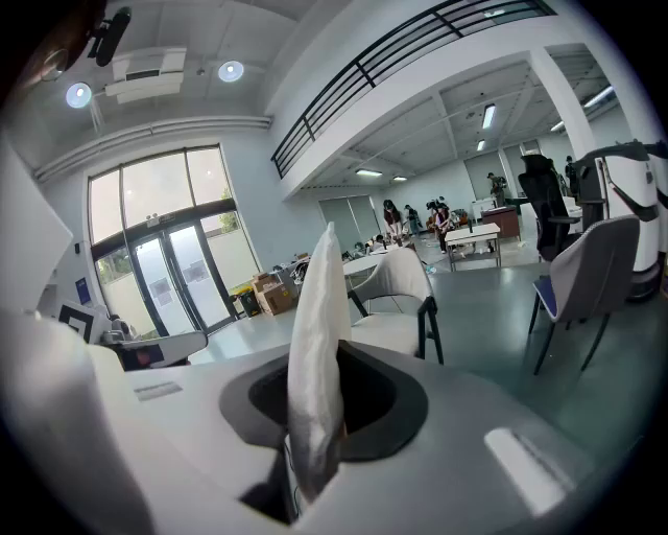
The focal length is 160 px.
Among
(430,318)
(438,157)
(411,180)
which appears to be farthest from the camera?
(411,180)

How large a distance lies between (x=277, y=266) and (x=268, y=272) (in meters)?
0.471

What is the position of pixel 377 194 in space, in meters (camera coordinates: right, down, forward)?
(1.947, -2.896, 6.280)

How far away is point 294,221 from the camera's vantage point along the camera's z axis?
403.2cm

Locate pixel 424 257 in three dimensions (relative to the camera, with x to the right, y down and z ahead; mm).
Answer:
(2204, -125, 3437)

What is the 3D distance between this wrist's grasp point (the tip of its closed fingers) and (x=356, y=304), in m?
0.875

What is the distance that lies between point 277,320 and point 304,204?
3.156 meters

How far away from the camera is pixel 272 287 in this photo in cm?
283.2

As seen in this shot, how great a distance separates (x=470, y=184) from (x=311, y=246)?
6015mm

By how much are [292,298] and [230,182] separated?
3067 mm

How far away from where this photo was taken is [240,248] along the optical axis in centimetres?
339.2

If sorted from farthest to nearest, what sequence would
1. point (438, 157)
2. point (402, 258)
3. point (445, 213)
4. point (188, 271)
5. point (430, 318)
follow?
point (438, 157) > point (445, 213) > point (188, 271) > point (402, 258) > point (430, 318)

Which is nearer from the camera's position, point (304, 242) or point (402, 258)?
point (402, 258)

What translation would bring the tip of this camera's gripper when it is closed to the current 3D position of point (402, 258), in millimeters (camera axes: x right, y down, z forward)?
(400, -76, 726)

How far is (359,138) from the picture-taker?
209.7 centimetres

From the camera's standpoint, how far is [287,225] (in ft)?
12.780

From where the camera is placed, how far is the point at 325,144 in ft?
7.793

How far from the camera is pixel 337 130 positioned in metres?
2.094

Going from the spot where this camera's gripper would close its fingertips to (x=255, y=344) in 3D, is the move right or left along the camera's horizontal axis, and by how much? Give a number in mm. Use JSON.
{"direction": "left", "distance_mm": 1072}

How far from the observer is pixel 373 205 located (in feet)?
19.905

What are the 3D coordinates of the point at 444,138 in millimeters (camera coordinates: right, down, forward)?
(2872, -3176, 2884)

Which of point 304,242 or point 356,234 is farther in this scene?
point 356,234

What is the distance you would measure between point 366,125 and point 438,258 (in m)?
2.911

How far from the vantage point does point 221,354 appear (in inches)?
72.96

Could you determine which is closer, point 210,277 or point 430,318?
point 430,318

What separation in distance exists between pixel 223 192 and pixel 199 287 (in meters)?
2.260

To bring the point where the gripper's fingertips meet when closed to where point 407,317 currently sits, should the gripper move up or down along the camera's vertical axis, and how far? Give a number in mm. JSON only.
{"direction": "down", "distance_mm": 239}
